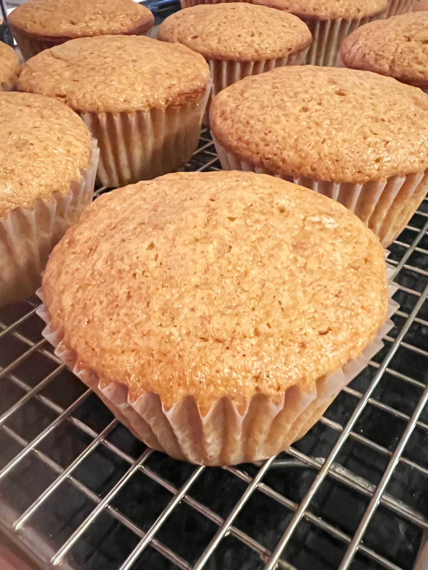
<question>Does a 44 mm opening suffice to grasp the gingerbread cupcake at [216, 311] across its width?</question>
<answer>no</answer>
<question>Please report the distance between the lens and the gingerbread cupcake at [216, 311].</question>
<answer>about 142 mm</answer>
